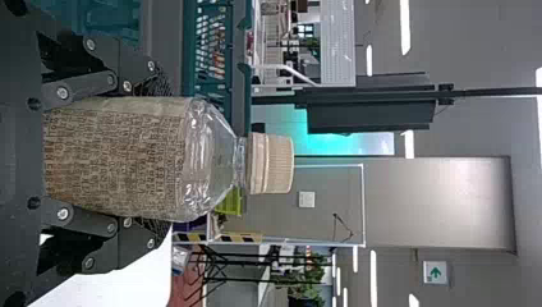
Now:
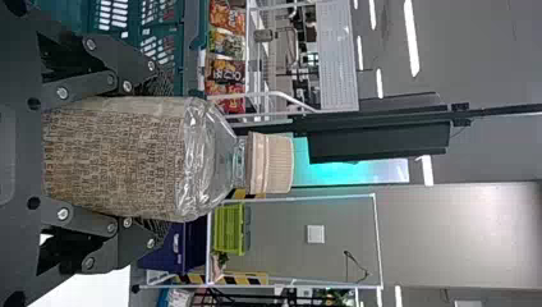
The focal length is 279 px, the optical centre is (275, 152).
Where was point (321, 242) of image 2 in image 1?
[311, 206]
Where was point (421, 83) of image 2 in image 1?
[410, 61]
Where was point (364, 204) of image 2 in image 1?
[353, 173]
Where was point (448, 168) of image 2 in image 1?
[427, 142]
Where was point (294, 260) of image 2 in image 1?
[286, 222]
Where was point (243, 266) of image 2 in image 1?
[240, 226]
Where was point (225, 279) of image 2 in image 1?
[222, 238]
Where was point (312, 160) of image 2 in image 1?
[310, 130]
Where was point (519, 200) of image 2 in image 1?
[485, 174]
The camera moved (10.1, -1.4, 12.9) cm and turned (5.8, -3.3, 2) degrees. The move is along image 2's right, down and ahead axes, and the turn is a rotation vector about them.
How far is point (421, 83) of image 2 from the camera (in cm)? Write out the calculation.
Match in image 1: (410, 61)
Lens distortion: small
With the camera's turn undone = (410, 61) rotated by (-5.8, 3.3, -2) degrees = (423, 84)
Disparity in x = 423 − 421 = 2 px, too small to triangulate
Estimated depth ≈ 388.2 cm
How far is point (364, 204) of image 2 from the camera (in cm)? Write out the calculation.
Match in image 1: (353, 173)
Lens distortion: small
With the camera's turn undone = (353, 173) rotated by (-5.8, 3.3, -2) degrees = (373, 199)
Disparity in x = 373 − 364 = 9 px, too small to triangulate
Estimated depth ≈ 204.9 cm
